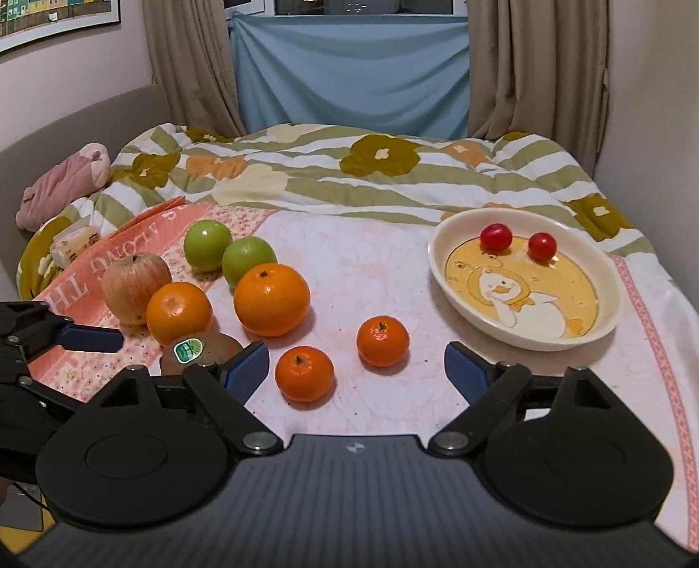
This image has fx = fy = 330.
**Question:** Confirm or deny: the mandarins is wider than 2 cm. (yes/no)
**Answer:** yes

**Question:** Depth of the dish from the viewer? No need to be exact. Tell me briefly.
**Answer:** Depth: 20 cm.

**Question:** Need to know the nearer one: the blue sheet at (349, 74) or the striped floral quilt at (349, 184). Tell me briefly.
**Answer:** The striped floral quilt sits closer.

